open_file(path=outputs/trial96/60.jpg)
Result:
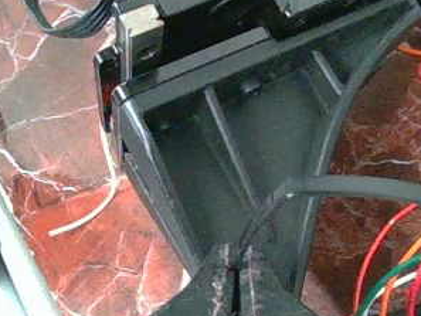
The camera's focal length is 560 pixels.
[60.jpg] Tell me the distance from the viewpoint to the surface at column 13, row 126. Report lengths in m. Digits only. 0.336
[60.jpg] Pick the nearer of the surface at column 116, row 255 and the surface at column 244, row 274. surface at column 244, row 274
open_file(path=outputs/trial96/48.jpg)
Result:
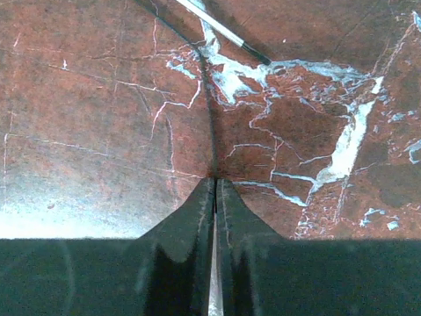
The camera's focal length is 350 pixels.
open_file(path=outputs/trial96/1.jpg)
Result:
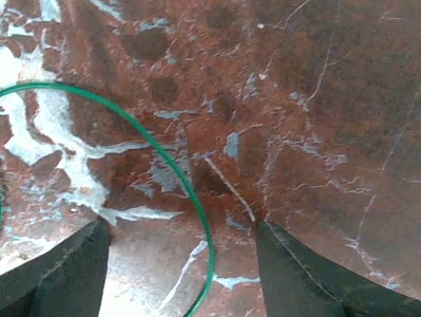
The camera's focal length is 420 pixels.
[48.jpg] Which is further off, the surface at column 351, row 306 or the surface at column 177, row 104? surface at column 177, row 104
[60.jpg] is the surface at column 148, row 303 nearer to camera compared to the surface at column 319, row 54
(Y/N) N
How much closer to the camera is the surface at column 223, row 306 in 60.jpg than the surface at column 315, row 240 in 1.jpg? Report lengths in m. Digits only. 0.056
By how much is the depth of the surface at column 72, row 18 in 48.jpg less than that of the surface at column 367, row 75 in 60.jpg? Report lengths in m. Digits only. 0.031
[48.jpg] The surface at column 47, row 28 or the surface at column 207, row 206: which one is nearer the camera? surface at column 207, row 206
